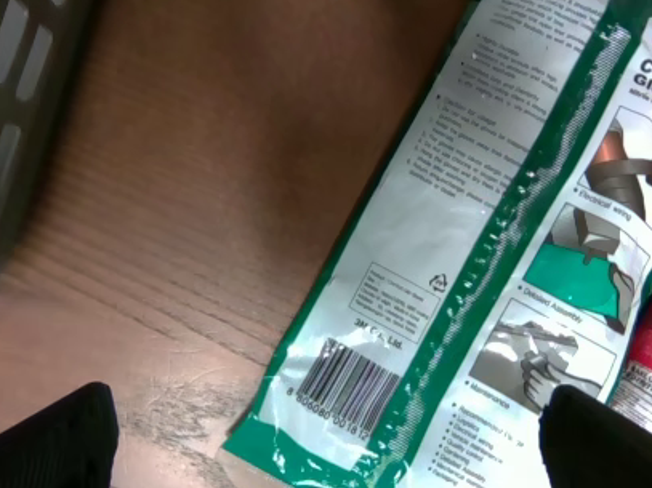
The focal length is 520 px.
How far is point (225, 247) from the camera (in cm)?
23.3
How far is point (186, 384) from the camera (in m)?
0.233
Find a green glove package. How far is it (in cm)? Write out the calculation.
Position in the image: (619, 53)
Opposite edges: (388, 159), (643, 301)
Size in the image = sqrt((643 - 388)**2 + (301 - 159)**2) = 292 px
Real size ~ 12.6 cm
Depth = focal length * real size / size in the image = 520 * 12.6 / 292 = 22.4 cm
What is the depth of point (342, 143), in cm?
23.5
